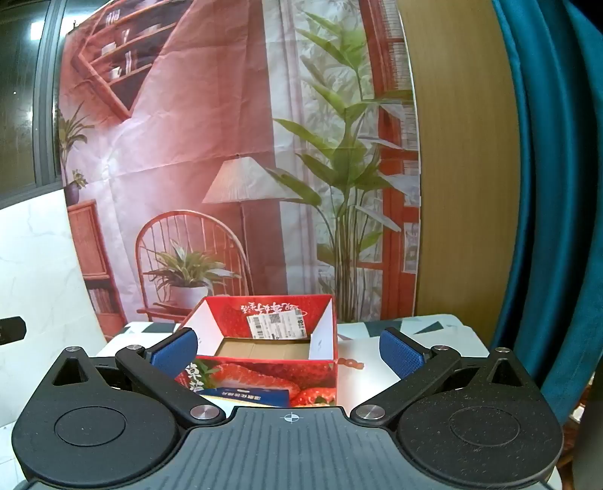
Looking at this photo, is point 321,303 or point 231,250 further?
point 231,250

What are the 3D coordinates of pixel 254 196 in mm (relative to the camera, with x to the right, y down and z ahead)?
(-95, -186, 766)

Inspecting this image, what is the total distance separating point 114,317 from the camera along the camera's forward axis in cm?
98.1

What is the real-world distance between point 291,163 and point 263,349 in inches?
19.03

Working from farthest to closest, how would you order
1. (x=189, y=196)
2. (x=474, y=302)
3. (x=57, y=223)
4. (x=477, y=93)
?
(x=57, y=223)
(x=189, y=196)
(x=474, y=302)
(x=477, y=93)

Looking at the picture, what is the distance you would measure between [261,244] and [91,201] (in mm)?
664

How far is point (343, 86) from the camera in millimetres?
630

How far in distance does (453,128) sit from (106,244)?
3.830 ft

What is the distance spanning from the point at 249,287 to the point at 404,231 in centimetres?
49.5

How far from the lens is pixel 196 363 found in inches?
17.29

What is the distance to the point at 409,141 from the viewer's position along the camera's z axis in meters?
0.657

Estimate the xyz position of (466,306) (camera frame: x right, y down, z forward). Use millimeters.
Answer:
(515, 125, 692)

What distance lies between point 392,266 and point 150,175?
0.788m

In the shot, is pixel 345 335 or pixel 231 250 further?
pixel 231 250

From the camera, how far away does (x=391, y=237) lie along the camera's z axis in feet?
2.478

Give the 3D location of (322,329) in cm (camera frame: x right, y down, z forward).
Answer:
(6.9, 13.9, 57.3)

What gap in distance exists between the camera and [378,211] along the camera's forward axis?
2.418 feet

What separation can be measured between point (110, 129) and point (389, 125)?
881 millimetres

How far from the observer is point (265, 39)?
1.966 feet

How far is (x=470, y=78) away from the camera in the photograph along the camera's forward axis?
18.88 inches

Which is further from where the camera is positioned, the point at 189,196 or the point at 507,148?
the point at 189,196

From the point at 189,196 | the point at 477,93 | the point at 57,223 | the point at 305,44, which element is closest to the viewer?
the point at 477,93

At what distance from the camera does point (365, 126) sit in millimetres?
661
